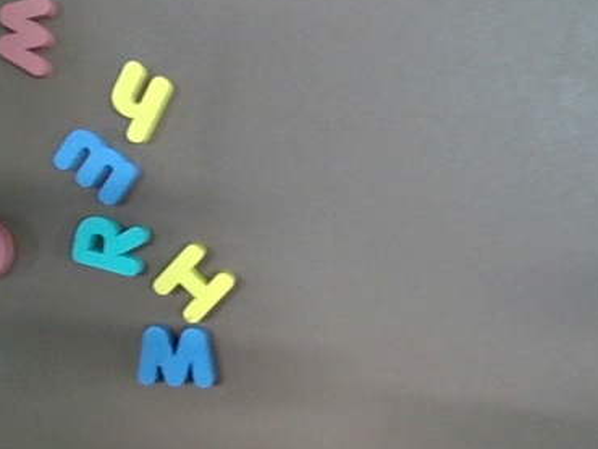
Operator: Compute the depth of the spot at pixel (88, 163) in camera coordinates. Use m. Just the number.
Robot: 0.301
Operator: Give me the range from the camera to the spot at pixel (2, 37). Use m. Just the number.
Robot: 0.300
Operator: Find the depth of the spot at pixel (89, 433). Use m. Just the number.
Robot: 0.328
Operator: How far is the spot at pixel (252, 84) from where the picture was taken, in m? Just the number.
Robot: 0.298
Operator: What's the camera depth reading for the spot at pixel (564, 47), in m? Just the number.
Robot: 0.286
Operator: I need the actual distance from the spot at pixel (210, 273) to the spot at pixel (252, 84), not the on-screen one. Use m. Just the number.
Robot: 0.094
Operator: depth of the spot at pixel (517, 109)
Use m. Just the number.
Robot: 0.291
